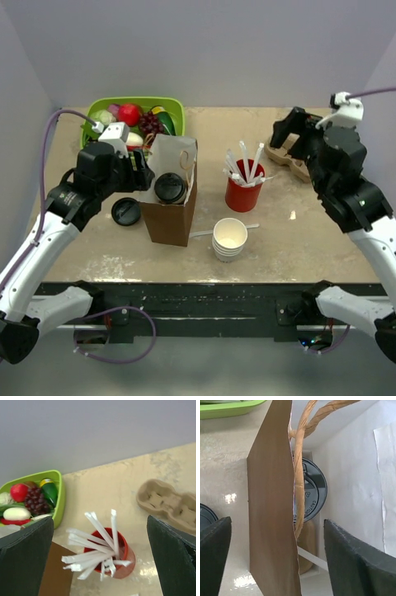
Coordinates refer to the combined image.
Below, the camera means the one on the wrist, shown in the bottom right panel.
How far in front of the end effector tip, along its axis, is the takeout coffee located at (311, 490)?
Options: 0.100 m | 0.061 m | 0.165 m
0.100 m
